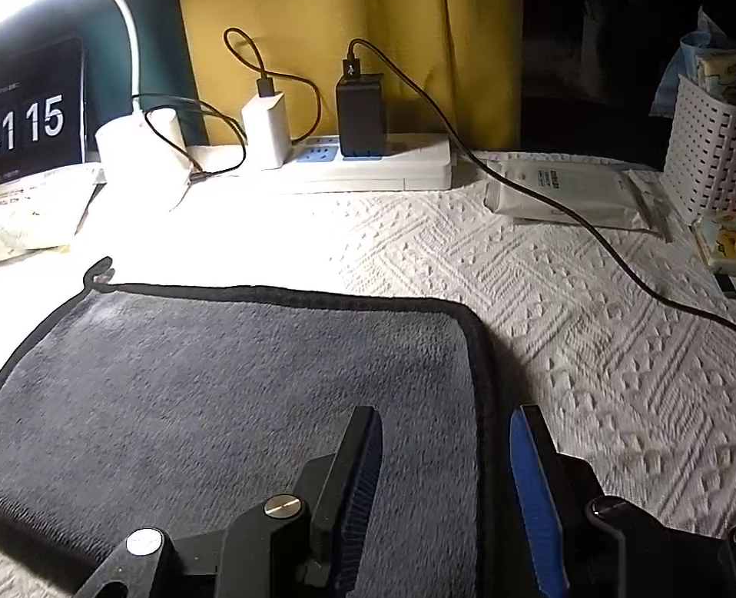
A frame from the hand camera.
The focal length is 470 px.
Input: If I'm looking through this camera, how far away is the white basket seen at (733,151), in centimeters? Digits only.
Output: 27
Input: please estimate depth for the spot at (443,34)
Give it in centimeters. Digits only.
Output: 35
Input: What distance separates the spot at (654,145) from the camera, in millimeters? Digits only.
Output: 396
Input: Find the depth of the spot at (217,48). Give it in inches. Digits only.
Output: 16
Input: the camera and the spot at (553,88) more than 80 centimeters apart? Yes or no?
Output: No.
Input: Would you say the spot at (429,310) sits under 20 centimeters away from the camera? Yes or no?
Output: No.
